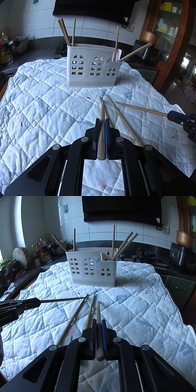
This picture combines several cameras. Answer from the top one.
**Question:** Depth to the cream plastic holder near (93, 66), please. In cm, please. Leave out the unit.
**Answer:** 29.3

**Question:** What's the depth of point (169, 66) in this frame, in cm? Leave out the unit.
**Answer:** 81.4

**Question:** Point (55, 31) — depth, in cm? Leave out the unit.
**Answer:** 75.8

